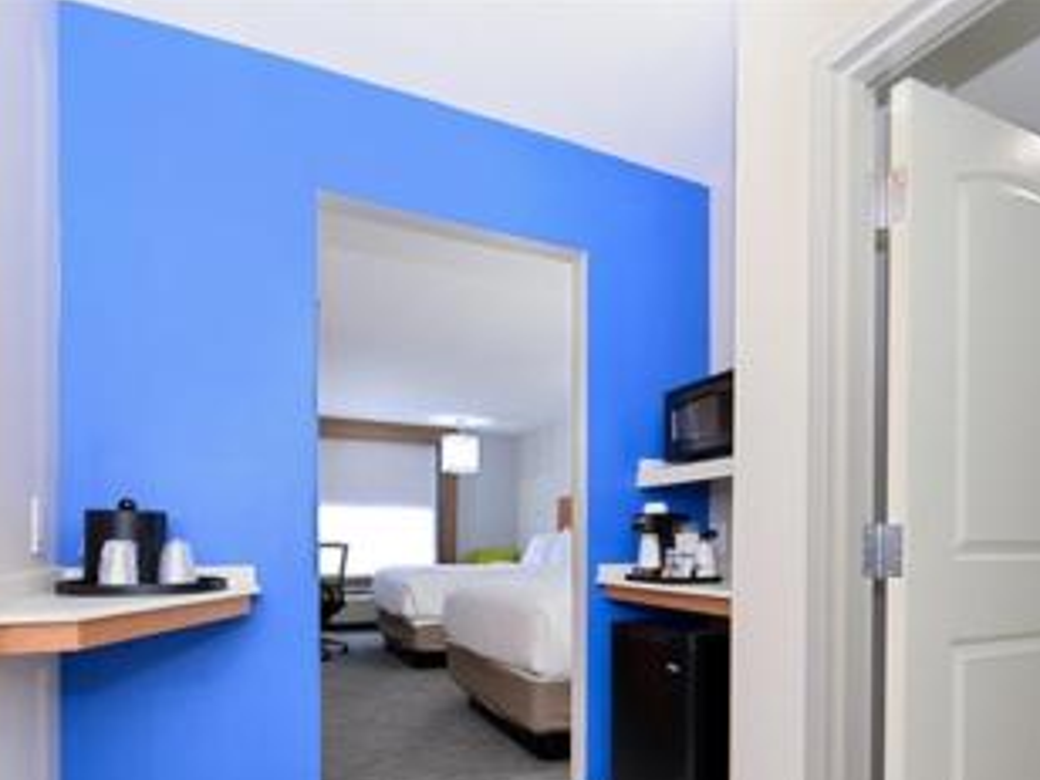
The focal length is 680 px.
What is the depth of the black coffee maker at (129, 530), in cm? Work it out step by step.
Endpoints: (135, 500), (135, 584)
Actual span ≈ 20.7 cm
Span in the image = 584 − 500 = 84 px
Depth = focal length × actual span ÷ span in the image = 680 × 20.7 ÷ 84 = 167.6 cm
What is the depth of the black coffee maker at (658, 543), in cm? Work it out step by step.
Endpoints: (663, 501), (639, 577)
Actual span ≈ 29.1 cm
Span in the image = √((663 − 639)² + (577 − 501)²) = 80 px
Depth = focal length × actual span ÷ span in the image = 680 × 29.1 ÷ 80 = 247.3 cm
